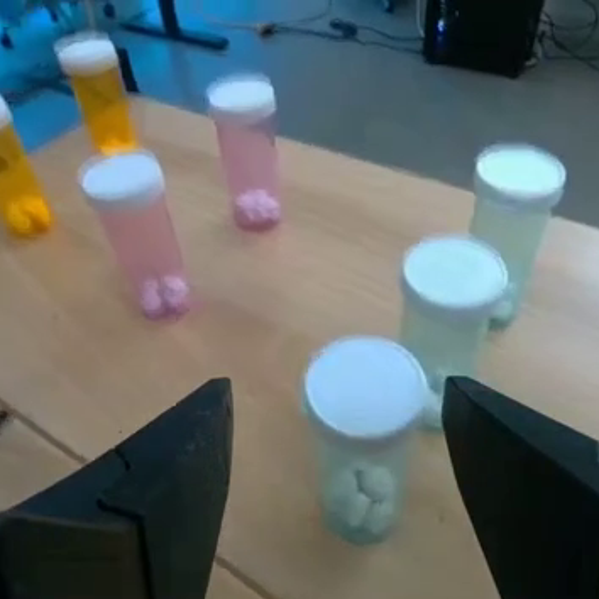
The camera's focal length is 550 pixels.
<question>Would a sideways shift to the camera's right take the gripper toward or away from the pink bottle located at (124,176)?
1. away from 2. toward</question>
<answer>1</answer>
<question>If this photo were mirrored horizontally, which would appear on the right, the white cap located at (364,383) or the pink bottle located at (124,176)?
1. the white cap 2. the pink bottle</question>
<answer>2</answer>
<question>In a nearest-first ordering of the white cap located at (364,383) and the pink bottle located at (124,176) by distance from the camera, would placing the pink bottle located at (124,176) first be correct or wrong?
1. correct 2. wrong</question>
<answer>2</answer>
